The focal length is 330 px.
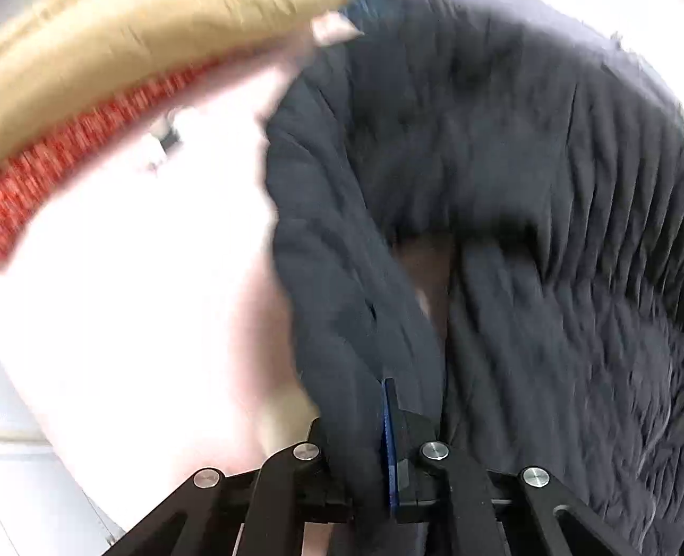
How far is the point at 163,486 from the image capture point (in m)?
0.154

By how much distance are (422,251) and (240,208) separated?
0.458 ft

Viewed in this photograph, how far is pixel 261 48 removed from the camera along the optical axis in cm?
34.2

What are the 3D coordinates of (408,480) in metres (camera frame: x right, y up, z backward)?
(0.014, -0.046, -0.063)

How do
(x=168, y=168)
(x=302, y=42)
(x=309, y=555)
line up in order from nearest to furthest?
1. (x=309, y=555)
2. (x=168, y=168)
3. (x=302, y=42)

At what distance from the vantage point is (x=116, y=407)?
0.565ft

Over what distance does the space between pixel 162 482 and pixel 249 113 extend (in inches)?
12.35

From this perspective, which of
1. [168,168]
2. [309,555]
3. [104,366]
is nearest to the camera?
[309,555]

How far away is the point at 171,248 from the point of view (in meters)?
0.221

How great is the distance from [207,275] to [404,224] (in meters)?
0.141

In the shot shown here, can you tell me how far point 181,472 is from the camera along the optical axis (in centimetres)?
16.0

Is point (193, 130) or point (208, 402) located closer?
point (208, 402)

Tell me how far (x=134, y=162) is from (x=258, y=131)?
0.419ft

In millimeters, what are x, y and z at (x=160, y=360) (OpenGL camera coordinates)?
(-123, -52, -189)

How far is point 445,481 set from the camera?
0.059 m

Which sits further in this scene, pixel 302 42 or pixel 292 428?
pixel 302 42

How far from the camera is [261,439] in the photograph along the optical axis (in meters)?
0.174

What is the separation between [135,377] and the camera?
182mm

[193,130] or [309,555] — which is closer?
[309,555]

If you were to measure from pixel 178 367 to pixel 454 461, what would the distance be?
0.600ft

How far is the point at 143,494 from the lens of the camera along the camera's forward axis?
0.149 m

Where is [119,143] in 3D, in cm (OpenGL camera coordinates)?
(-24.0, 14.7, -26.7)

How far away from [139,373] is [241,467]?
0.094m
